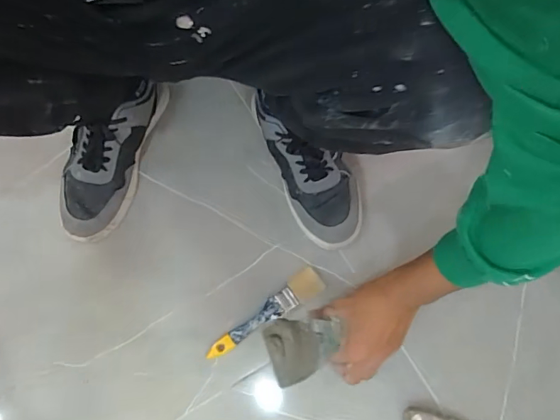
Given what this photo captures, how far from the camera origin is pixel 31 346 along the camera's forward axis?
59.9 centimetres

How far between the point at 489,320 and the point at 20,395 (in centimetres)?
64.2

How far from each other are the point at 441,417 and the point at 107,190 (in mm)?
543

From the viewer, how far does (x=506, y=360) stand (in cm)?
60.7

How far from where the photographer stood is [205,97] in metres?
0.72

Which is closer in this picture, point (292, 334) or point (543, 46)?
point (543, 46)

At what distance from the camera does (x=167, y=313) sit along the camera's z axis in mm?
631

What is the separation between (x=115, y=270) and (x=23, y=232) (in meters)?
0.14

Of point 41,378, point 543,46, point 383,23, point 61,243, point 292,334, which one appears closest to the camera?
point 543,46

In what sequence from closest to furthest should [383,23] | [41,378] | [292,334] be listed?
1. [383,23]
2. [292,334]
3. [41,378]

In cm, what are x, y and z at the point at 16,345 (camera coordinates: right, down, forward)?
(-35.6, 18.3, 59.7)

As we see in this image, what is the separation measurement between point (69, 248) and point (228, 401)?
31.7 cm

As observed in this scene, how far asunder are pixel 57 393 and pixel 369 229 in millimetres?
481

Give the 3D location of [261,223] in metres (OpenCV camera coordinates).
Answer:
(-0.028, 0.020, 0.669)

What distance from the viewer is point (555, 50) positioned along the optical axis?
212 millimetres

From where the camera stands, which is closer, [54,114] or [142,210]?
[54,114]

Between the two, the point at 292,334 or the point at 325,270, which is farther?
the point at 325,270

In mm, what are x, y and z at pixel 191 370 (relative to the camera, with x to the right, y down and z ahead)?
(-120, 217, 600)

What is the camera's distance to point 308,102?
1.284ft

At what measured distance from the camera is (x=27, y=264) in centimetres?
63.5

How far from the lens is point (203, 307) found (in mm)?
636

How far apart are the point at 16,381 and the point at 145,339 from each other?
0.17 meters

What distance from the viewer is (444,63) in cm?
24.6
